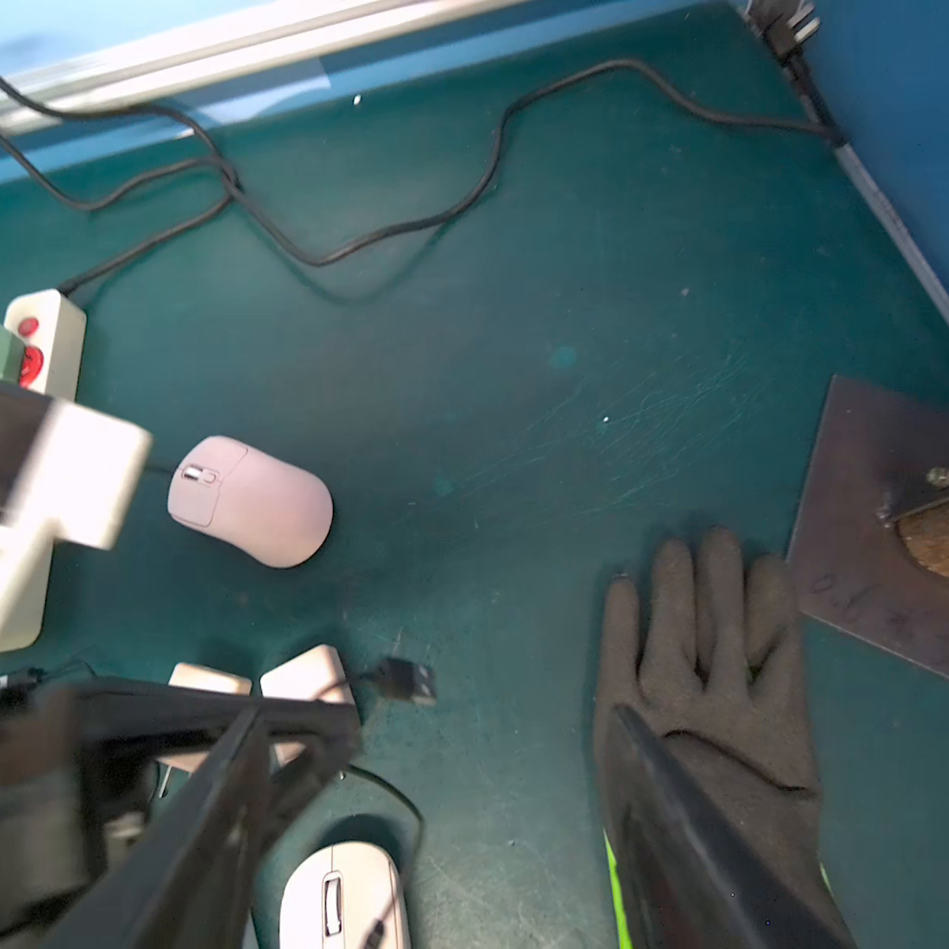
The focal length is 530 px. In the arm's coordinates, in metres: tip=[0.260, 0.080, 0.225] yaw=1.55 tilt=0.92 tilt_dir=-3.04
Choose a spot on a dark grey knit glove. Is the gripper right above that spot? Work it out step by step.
Dark grey knit glove: pixel (708, 657)
Where the gripper would land: (496, 734)
Offset right in the image ≈ 0.111 m
Offset up in the image ≈ 0.034 m
Image right, in the arm's axes = (cos(yaw), sin(yaw)) = (cos(1.55), sin(1.55)) = (0.021, 1.000)
Image up, in the arm's axes = (-sin(yaw), cos(yaw)) = (-1.000, 0.021)
Move = offset right × image right + offset up × image up = 0.111 × (0.021, 1.000) + 0.034 × (-1.000, 0.021) = (-0.032, 0.112) m
Target = tip + move = (0.260, 0.080) + (-0.032, 0.112) = (0.228, 0.192) m
Distance to move = √((-0.032)² + 0.112²) = 0.116 m
Lined up (within 0.02 m)? 0.116 ≥ 0.02, so no
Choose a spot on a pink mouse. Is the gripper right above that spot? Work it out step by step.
Pink mouse: pixel (250, 501)
Where the gripper would land: (496, 734)
Offset right in the image ≈ -0.143 m
Offset up in the image ≈ 0.118 m
Image right, in the arm's axes = (cos(yaw), sin(yaw)) = (cos(1.55), sin(1.55)) = (0.021, 1.000)
Image up, in the arm's axes = (-sin(yaw), cos(yaw)) = (-1.000, 0.021)
Move = offset right × image right + offset up × image up = -0.143 × (0.021, 1.000) + 0.118 × (-1.000, 0.021) = (-0.121, -0.141) m
Target = tip + move = (0.260, 0.080) + (-0.121, -0.141) = (0.139, -0.061) m
Distance to move = √((-0.121)² + (-0.141)²) = 0.186 m
Lined up (within 0.02 m)? 0.186 ≥ 0.02, so no
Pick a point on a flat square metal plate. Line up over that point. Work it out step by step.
Flat square metal plate: pixel (947, 592)
Where the gripper would land: (496, 734)
Offset right in the image ≈ 0.241 m
Offset up in the image ≈ 0.065 m
Image right, in the arm's axes = (cos(yaw), sin(yaw)) = (cos(1.55), sin(1.55)) = (0.021, 1.000)
Image up, in the arm's axes = (-sin(yaw), cos(yaw)) = (-1.000, 0.021)
Move = offset right × image right + offset up × image up = 0.241 × (0.021, 1.000) + 0.065 × (-1.000, 0.021) = (-0.060, 0.242) m
Target = tip + move = (0.260, 0.080) + (-0.060, 0.242) = (0.200, 0.322) m
Distance to move = √((-0.060)² + 0.242²) = 0.249 m
Lined up before moving (within 0.02 m)? 0.249 ≥ 0.02, so no
